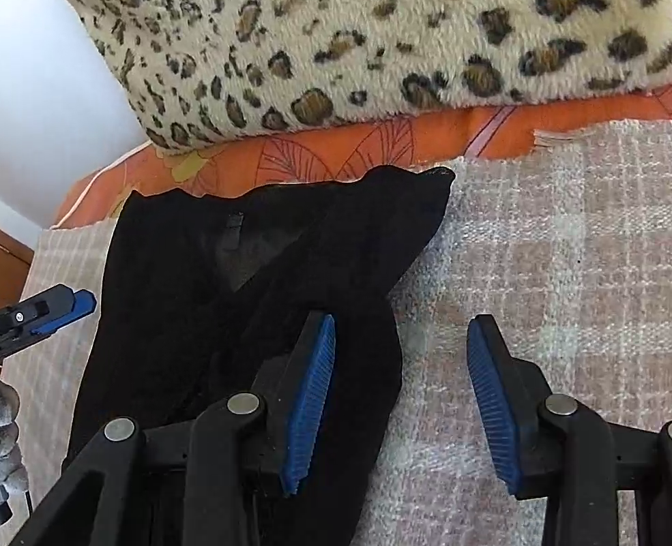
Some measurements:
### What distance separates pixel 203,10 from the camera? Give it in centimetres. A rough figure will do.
Roughly 19 cm from the viewpoint.

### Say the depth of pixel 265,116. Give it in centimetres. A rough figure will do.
Close to 22 cm.

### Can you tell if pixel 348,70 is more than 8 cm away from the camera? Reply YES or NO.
YES

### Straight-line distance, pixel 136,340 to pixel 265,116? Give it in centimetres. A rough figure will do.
roughly 14 cm

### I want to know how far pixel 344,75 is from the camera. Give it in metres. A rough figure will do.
Pixel 344,75 sits about 0.18 m away.

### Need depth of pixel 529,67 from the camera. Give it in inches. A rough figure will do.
Its depth is about 5 in.

